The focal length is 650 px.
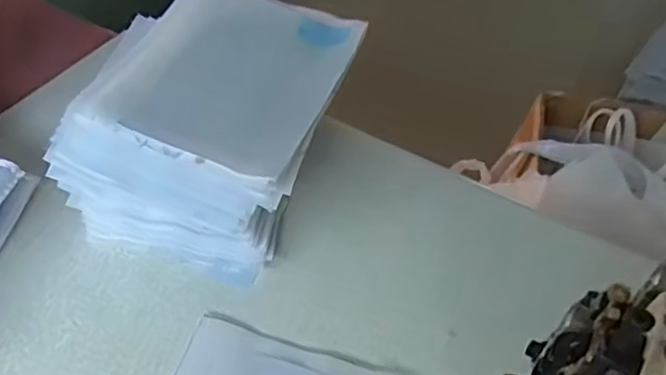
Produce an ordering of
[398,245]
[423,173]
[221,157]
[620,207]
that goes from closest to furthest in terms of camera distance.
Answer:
[221,157] → [398,245] → [423,173] → [620,207]

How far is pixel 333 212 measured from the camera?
0.605 meters

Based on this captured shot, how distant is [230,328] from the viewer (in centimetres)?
49.8

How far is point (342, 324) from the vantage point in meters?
0.524

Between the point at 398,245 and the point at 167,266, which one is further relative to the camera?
the point at 398,245

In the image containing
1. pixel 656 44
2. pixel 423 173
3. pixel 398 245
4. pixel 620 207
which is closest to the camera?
pixel 398 245

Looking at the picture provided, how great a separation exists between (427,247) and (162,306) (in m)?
0.235

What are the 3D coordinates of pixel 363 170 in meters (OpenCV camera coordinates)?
(0.026, -0.015, 0.649)

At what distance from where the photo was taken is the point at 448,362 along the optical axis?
1.674ft

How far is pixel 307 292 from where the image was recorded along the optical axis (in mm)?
541

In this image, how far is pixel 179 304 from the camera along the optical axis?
50.6 cm

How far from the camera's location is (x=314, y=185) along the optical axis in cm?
62.1

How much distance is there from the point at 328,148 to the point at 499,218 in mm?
173

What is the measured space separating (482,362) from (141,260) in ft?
0.930

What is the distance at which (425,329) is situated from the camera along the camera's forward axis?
52.9cm

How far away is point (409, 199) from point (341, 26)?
0.167 metres

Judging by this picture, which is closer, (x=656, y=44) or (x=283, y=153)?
(x=283, y=153)

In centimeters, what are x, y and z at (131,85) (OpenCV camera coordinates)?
(-15.4, -7.8, 49.0)

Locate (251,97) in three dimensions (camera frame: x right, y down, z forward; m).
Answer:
(-0.064, -0.068, 0.503)

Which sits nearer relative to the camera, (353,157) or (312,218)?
(312,218)

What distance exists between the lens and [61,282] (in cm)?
50.7

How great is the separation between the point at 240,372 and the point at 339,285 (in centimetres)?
12.3

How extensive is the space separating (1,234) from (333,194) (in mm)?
300
